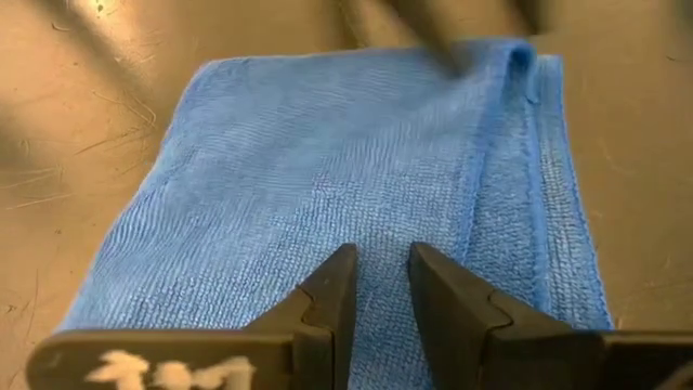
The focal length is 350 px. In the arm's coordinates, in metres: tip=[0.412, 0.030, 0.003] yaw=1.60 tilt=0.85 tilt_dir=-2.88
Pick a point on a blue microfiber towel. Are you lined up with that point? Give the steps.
Blue microfiber towel: at (330, 150)
Where the gripper would land if lowered straight down: (383, 258)
Offset right in the image: about -0.018 m
Offset up in the image: about 0.043 m
Image right, in the arm's axes = (cos(yaw), sin(yaw)) = (cos(1.60), sin(1.60)) = (-0.029, 1.000)
Image up, in the arm's axes = (-sin(yaw), cos(yaw)) = (-1.000, -0.029)
Move = offset right * image right + offset up * image up = -0.018 * (-0.029, 1.000) + 0.043 * (-1.000, -0.029) = (-0.042, -0.019) m
Target = tip + move = (0.412, 0.030) + (-0.042, -0.019) = (0.370, 0.011) m
Length of the move = sqrt((-0.042)^2 + (-0.019)^2) = 0.046 m
Lined up (within 0.02 m)? 0.046 >= 0.02, so no
